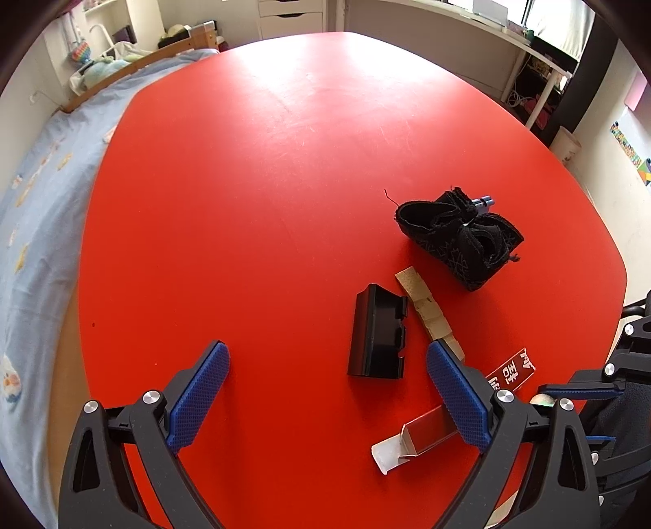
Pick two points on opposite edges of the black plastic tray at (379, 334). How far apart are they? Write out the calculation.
Actual size ≈ 4.0 cm
Opposite edges: (374, 378), (382, 287)
Size in the image = √((382 − 374)² + (378 − 287)²) = 91 px
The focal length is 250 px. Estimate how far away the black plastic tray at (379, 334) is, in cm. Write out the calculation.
Depth = focal length × actual size / size in the image = 250 × 4.0 / 91 = 11.0 cm
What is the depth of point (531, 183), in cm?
16.8
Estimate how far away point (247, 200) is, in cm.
15.1
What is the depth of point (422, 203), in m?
0.109
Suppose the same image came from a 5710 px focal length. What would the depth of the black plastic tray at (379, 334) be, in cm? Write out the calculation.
Depth = focal length × actual size / size in the image = 5710 × 4.0 / 91 = 251.0 cm
